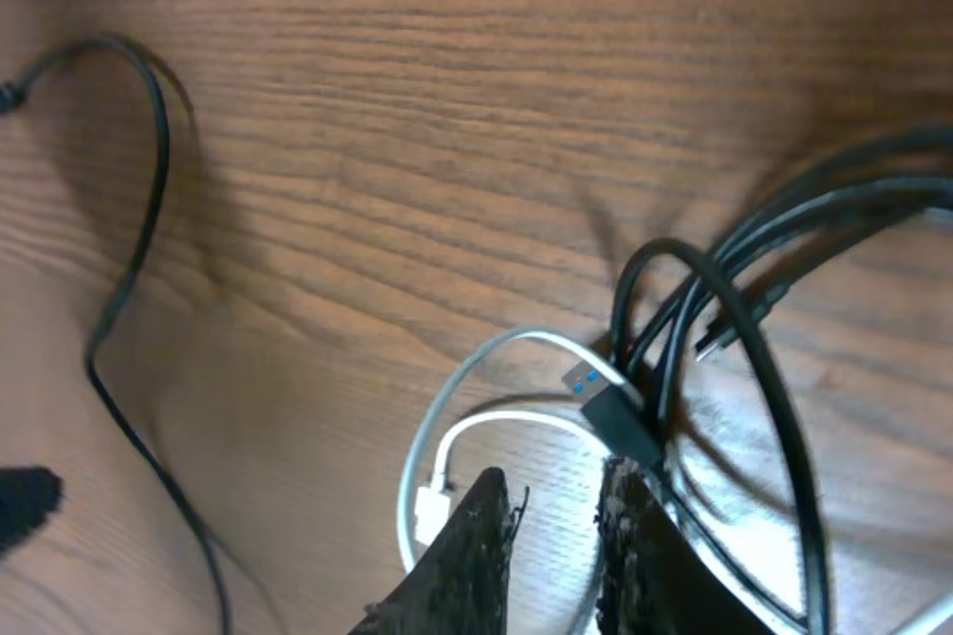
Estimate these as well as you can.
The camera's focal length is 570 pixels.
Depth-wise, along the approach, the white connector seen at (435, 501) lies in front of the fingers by 11.1 cm.
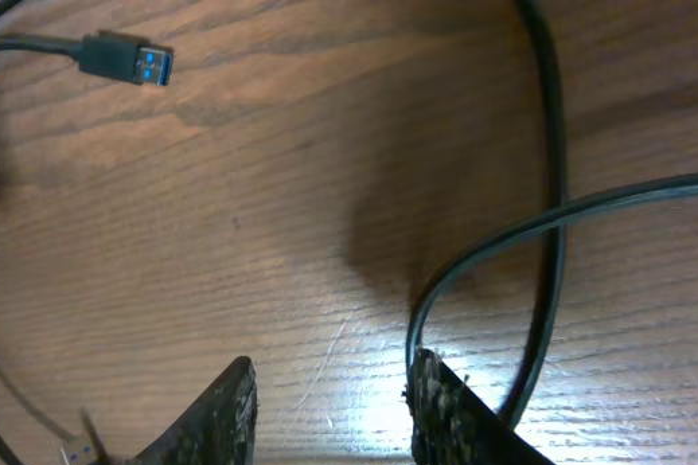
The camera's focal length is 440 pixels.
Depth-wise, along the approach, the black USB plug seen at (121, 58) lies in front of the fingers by 10.8 cm.
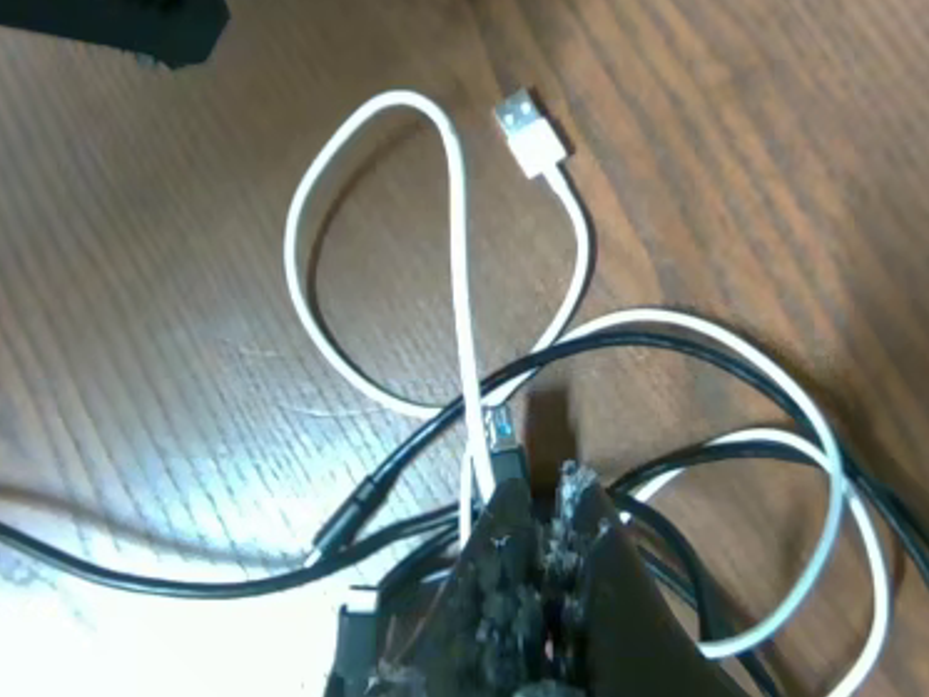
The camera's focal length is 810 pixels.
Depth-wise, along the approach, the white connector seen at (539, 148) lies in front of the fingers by 17.1 cm.
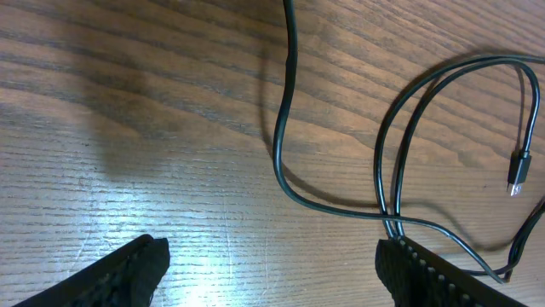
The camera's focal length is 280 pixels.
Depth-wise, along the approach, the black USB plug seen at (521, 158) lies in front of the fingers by 16.0 cm.
